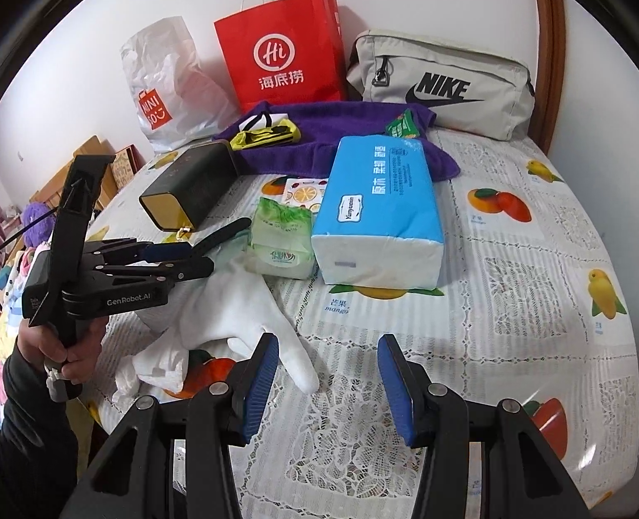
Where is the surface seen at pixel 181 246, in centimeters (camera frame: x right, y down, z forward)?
(-13.8, -1.4, 23.1)

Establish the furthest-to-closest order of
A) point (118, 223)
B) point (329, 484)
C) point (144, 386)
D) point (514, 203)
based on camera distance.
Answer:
point (118, 223) > point (514, 203) > point (144, 386) > point (329, 484)

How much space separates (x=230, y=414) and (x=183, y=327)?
143 millimetres

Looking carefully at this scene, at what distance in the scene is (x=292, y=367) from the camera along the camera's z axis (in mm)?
154

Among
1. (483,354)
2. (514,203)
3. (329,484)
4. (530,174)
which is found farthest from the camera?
(530,174)

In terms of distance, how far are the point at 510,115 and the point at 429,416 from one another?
508mm

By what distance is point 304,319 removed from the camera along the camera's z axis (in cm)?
18.6

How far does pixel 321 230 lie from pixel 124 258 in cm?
18.9

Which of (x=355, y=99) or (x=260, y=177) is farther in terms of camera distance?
(x=355, y=99)

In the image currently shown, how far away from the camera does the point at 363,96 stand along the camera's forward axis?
0.42 metres

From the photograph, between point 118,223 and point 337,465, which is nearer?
point 337,465

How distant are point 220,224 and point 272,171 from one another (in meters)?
0.10

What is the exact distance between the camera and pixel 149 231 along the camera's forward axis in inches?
12.21

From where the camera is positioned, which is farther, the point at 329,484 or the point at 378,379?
the point at 378,379

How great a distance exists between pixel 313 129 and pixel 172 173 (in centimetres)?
25.3

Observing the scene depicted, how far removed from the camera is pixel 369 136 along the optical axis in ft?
0.80

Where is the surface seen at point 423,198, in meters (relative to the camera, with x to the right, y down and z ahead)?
(0.073, -0.044, 0.168)

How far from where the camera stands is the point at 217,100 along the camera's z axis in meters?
0.46

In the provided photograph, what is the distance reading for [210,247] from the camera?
0.24 m

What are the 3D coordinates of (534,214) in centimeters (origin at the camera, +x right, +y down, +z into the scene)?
(24.9, -5.7, 22.0)

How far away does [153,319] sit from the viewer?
0.19m

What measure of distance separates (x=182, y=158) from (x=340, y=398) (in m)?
0.34

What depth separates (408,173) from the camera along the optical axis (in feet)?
0.62
